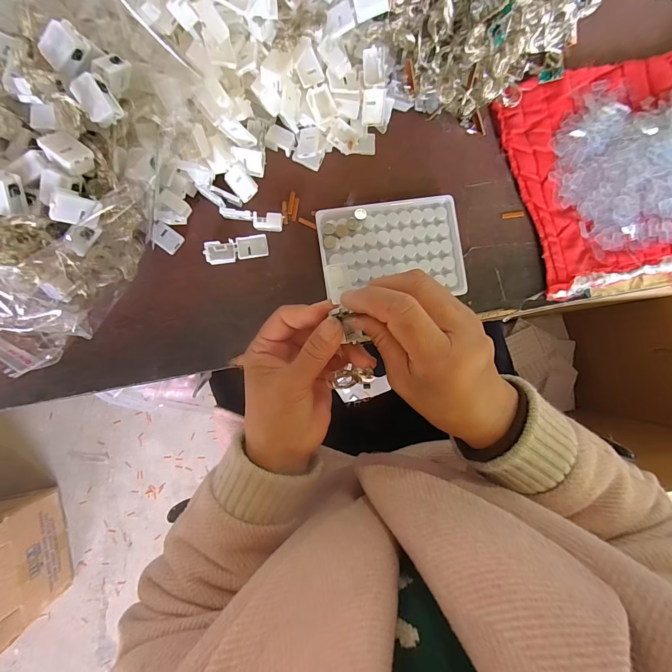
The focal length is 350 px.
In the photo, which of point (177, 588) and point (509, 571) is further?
point (177, 588)

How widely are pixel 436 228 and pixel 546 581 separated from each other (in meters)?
0.27

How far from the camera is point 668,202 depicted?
340mm

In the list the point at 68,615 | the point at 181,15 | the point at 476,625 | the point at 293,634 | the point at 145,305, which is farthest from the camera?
the point at 68,615

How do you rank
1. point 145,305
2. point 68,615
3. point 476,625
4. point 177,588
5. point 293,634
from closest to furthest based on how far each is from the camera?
point 476,625 < point 293,634 < point 177,588 < point 145,305 < point 68,615

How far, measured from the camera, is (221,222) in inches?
12.76

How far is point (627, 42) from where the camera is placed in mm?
357

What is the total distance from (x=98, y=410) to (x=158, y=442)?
195 mm

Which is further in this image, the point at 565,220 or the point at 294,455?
the point at 565,220

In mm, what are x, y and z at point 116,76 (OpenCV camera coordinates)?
(-155, -183, 246)

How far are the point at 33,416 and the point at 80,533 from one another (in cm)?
35.3

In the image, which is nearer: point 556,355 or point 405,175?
point 405,175

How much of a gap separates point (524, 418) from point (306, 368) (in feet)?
0.50

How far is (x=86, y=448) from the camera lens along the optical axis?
3.276 feet

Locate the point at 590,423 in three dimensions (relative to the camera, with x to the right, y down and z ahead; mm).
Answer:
(701, 240, 960)

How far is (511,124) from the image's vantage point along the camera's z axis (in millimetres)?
340

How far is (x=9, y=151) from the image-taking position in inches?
9.80

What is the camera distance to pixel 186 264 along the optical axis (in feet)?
1.05

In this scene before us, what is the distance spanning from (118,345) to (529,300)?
1.274ft

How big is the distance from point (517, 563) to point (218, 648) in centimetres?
16.5

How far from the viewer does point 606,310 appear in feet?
2.90

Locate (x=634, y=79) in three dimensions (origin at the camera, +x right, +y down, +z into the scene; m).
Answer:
(0.298, -0.256, 0.348)

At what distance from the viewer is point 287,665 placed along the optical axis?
0.18 m
